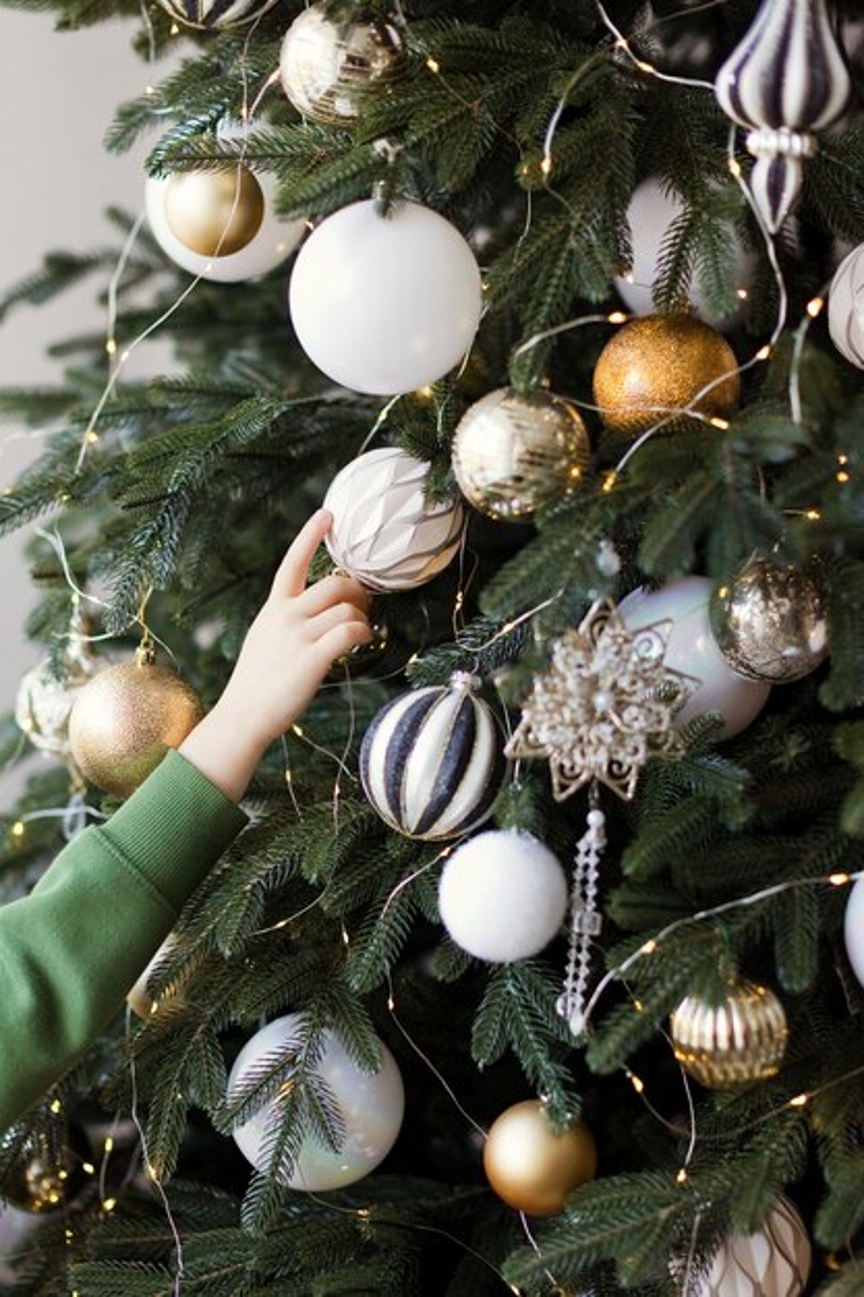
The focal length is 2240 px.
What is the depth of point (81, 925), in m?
1.28
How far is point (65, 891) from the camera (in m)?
1.29
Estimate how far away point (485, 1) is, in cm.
132.9
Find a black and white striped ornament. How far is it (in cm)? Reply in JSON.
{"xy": [434, 761], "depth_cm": 118.4}
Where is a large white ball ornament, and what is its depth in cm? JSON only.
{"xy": [386, 297], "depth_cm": 115.3}
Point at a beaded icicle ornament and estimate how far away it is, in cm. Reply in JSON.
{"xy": [597, 748], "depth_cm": 110.6}
